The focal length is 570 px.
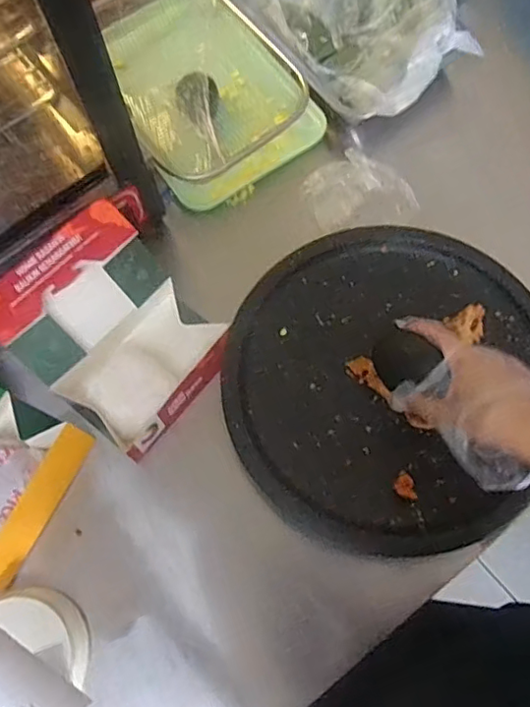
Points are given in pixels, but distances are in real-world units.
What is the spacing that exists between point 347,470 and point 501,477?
145 mm

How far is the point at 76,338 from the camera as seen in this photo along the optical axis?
1.940 feet

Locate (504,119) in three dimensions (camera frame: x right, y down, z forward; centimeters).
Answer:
(48.0, -46.6, 116.0)

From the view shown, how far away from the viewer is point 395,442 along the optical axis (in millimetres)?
580

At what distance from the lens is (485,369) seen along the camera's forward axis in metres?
0.502

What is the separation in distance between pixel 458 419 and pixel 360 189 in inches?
13.21

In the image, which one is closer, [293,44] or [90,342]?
[90,342]

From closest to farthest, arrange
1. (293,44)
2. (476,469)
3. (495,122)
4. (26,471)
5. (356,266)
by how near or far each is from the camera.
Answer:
(476,469)
(26,471)
(356,266)
(293,44)
(495,122)

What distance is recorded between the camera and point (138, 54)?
80.7 centimetres

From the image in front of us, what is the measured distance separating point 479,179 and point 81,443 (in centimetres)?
102.7

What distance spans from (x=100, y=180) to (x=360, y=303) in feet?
1.001

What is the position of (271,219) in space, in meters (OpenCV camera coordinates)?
(0.010, -0.192, 0.833)

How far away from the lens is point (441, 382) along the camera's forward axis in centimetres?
51.5

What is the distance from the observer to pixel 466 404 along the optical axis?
19.62 inches

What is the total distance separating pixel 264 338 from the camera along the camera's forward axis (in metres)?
0.617

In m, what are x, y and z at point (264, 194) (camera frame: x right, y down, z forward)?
(-0.001, -0.224, 0.816)

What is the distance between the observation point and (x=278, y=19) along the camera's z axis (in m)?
0.750

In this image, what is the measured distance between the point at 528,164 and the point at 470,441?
0.899m

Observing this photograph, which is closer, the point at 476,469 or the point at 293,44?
the point at 476,469

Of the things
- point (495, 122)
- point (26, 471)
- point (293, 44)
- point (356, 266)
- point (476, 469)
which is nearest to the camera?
point (476, 469)

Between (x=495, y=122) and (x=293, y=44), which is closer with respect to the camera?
(x=293, y=44)

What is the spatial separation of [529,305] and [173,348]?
1.267 feet

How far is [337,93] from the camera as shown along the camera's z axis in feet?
2.414
